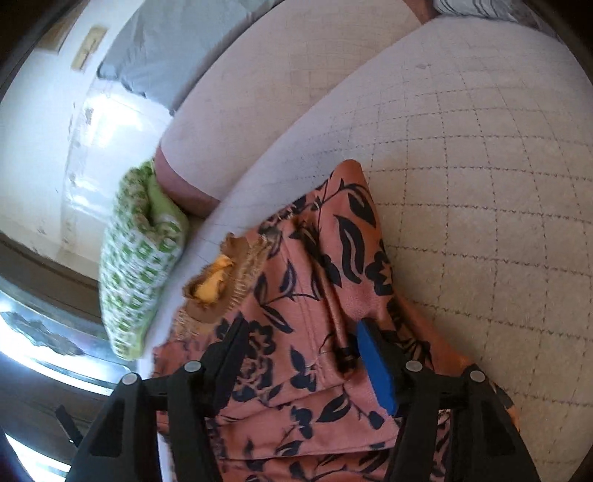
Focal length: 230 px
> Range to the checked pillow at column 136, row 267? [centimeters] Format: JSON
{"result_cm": 41.8}
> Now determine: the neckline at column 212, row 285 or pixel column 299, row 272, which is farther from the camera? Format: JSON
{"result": "neckline at column 212, row 285"}
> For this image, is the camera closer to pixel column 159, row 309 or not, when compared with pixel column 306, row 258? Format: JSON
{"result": false}
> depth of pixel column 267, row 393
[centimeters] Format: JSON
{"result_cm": 14.0}
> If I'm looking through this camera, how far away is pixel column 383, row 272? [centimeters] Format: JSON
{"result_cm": 11.2}
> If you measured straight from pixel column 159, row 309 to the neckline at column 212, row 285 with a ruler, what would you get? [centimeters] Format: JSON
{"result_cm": 36.2}
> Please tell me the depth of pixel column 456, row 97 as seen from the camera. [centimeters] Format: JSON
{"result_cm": 13.5}
